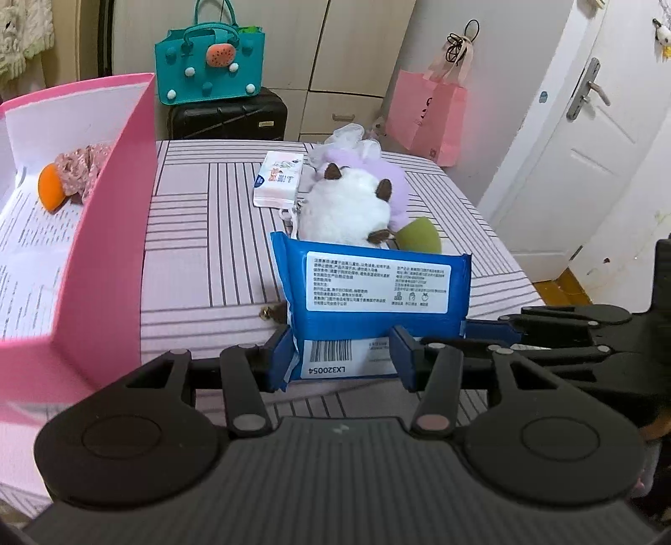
(1) How far would I have to move to get from the blue wipes pack @ (368,302) to the spot at pixel (174,287) in a straight line? Reply in plain English.
Solution: The distance separating the blue wipes pack @ (368,302) and the spot at pixel (174,287) is roughly 14.4 cm.
(2) How far would I have to move to get from the spot at pixel (509,343) to the spot at pixel (212,326) in a straight line? Reply in plain English.
Solution: The distance separating the spot at pixel (509,343) and the spot at pixel (212,326) is roughly 20.0 cm.
(3) How far would I have to move to get from the spot at pixel (384,327) to the spot at pixel (265,115) in a straight line? Reply in plain English.
Solution: The distance separating the spot at pixel (384,327) and the spot at pixel (265,115) is roughly 83.2 cm.
(4) How far would I have to move to get from the spot at pixel (178,286) to the spot at pixel (448,408) in a straight line? Reply in plain English.
Solution: The distance separating the spot at pixel (178,286) and the spot at pixel (448,408) is roughly 20.8 cm.
(5) Which lies at the greater depth: the spot at pixel (509,343) or the spot at pixel (174,287)? Reply in plain English.
Solution: As for the spot at pixel (509,343) and the spot at pixel (174,287), the farther away is the spot at pixel (174,287).
(6) Tell me by how much the spot at pixel (265,115) is farther from the camera than the spot at pixel (212,326). Reply in plain English.
Solution: Along the optical axis, the spot at pixel (265,115) lies beyond the spot at pixel (212,326) by 62.9 cm.
(7) I want to know how far the blue wipes pack @ (368,302) is from the camera. Reply in plain English.
Solution: From the lens, the blue wipes pack @ (368,302) is about 16.9 cm away.
